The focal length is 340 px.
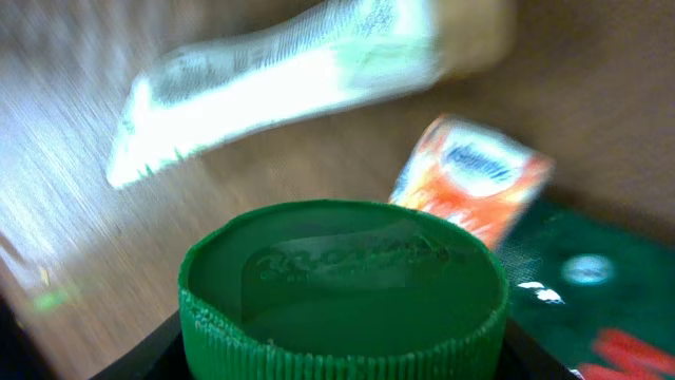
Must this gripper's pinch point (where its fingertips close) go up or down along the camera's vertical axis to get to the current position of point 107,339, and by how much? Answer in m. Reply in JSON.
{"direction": "down", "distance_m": 0.083}

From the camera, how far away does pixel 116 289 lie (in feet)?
0.84

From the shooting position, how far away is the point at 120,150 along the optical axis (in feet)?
0.62

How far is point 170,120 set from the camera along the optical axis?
17.3 cm

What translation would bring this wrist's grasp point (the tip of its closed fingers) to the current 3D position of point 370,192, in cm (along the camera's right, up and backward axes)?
(2.1, 3.3, -10.0)

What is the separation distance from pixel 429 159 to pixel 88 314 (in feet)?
0.93

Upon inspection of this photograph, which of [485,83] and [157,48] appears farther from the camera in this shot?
[157,48]

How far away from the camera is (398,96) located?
18.3 cm

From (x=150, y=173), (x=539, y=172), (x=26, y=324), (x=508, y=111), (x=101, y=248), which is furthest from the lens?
(x=26, y=324)

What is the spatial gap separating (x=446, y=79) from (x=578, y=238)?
0.10 metres

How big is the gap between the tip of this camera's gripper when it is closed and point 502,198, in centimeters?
9.6

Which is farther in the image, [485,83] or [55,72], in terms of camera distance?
[55,72]

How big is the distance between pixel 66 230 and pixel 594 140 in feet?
1.14

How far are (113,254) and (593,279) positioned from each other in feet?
0.98

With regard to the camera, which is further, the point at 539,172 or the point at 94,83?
the point at 94,83

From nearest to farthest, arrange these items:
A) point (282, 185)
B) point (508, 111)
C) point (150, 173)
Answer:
point (508, 111)
point (282, 185)
point (150, 173)

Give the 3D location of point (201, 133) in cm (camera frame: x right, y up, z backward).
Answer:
(-6.6, 2.8, -17.1)

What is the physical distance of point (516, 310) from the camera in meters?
0.17

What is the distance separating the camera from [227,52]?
18.1 centimetres

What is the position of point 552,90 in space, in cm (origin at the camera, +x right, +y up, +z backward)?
(10.5, 4.8, -16.4)

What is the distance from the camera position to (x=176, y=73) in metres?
0.18

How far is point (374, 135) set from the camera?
0.621ft

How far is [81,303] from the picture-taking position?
26.6 cm

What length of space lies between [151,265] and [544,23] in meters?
0.28

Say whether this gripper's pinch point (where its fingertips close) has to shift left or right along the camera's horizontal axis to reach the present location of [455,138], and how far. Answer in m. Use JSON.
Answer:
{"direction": "right", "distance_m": 0.056}

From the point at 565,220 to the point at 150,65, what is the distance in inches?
10.10

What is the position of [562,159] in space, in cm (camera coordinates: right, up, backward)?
(11.2, 1.4, -16.7)
